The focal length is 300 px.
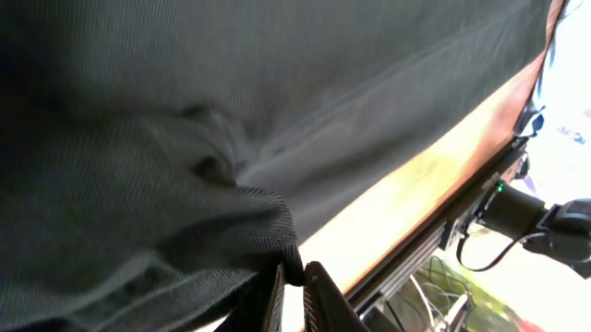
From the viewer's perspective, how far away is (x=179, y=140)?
109 mm

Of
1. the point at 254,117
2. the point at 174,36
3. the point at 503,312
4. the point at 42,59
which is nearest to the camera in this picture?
the point at 42,59

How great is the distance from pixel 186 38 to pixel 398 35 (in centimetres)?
12.8

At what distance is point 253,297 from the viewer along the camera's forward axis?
0.067 meters

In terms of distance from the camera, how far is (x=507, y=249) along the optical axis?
1.212 feet

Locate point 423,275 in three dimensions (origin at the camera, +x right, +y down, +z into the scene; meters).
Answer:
(0.551, 0.472, 1.294)

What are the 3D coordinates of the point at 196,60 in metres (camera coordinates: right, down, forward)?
(-0.037, -0.040, 0.111)

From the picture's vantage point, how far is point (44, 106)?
0.288 feet

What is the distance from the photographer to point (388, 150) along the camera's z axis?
22.0 centimetres

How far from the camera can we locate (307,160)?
0.174 metres

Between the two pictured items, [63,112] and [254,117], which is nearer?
[63,112]

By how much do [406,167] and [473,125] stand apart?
12.8 cm

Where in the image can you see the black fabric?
(276, 242)

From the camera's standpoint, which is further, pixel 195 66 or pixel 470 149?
pixel 470 149

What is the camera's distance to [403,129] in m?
0.226

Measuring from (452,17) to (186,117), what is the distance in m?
0.196

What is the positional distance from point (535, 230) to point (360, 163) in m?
0.296

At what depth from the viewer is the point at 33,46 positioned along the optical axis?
0.080 meters
